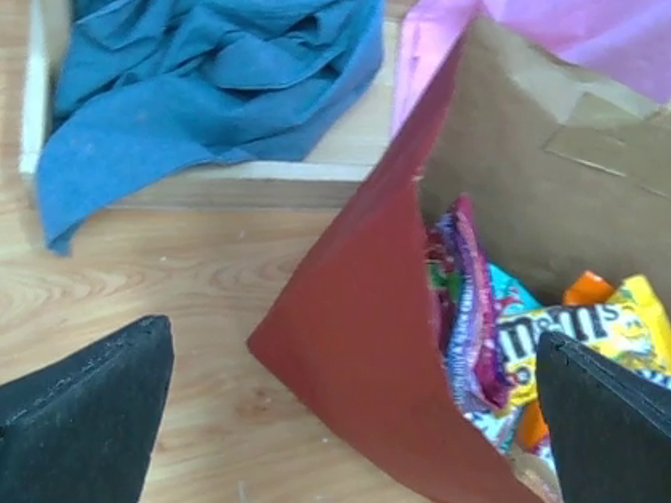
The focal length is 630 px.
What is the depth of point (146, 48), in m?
0.48
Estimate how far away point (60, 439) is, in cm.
9.3
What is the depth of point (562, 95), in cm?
32.9
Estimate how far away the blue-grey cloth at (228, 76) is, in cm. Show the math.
Actual span ≈ 23.0 cm
Opposite edges: (69, 52), (358, 97)
Span in pixels = √((358 − 69)² + (97 − 52)²) = 292 px
Distance from the camera = focal length × actual span ÷ span in pixels = 630 × 23.0 ÷ 292 = 49.6 cm
